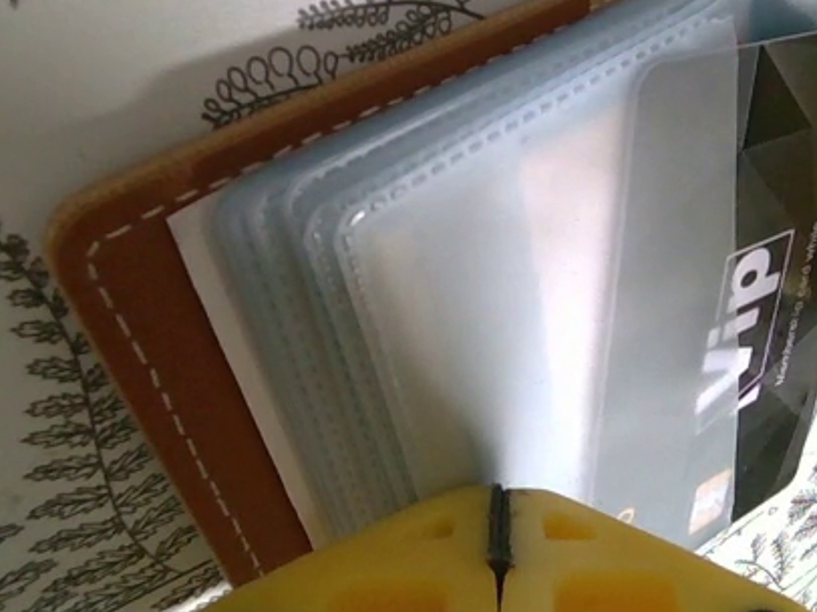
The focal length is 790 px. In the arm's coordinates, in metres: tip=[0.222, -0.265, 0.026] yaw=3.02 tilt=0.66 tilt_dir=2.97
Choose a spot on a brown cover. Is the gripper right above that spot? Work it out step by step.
Brown cover: at (115, 258)
Where the gripper would land: (428, 460)
Gap right in the image ≈ -0.032 m
Gap up in the image ≈ 0.043 m
Image right, in the arm's axes = (cos(yaw), sin(yaw)) = (cos(3.02), sin(3.02)) = (-0.993, 0.121)
Image up, in the arm's axes = (-sin(yaw), cos(yaw)) = (-0.121, -0.993)
Move = gap right × image right + gap up × image up = -0.032 × (-0.993, 0.121) + 0.043 × (-0.121, -0.993) = (0.027, -0.047) m
Target = tip + move = (0.222, -0.265) + (0.027, -0.047) = (0.249, -0.312) m
Length of the move = √(0.027² + (-0.047)²) = 0.054 m
Lined up (within 0.02 m)? 0.054 ≥ 0.02, so no
